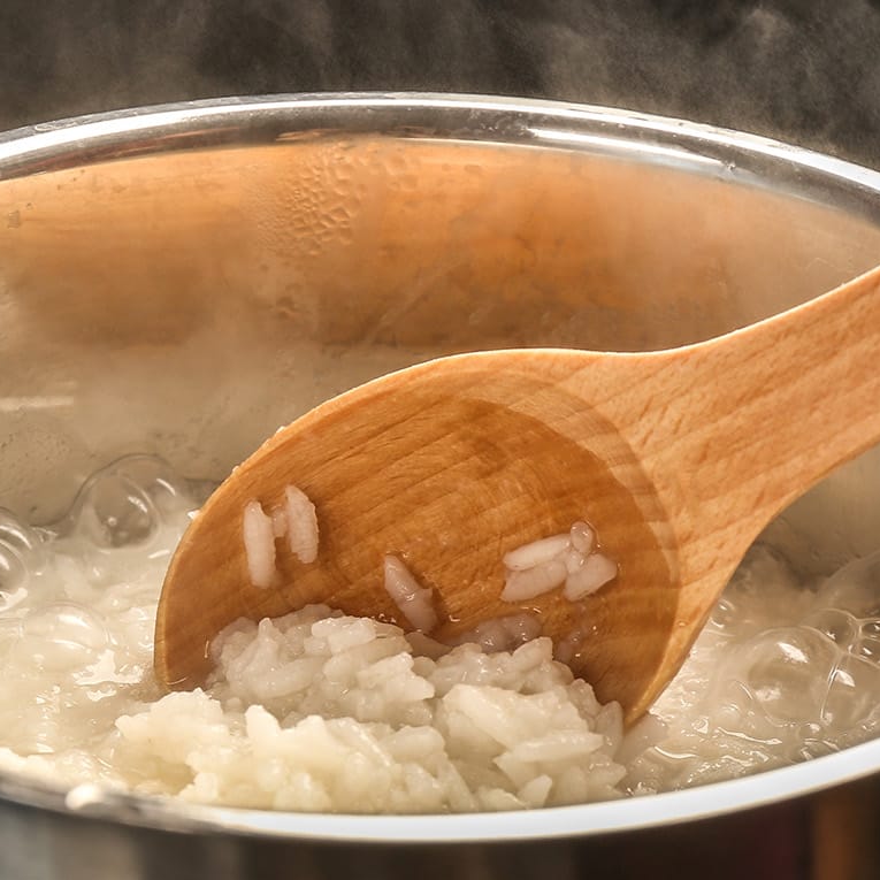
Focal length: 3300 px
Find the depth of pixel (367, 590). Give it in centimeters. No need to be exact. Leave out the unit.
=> 41
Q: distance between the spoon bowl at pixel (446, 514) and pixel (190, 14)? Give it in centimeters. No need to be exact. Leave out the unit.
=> 11
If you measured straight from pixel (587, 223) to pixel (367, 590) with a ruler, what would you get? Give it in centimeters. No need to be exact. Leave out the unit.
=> 6
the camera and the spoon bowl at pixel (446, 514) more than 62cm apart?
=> nope
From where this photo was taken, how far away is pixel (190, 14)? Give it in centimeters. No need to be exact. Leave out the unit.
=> 48
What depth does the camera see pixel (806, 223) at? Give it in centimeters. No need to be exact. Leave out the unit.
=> 42
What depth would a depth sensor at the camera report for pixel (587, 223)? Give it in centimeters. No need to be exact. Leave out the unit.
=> 44
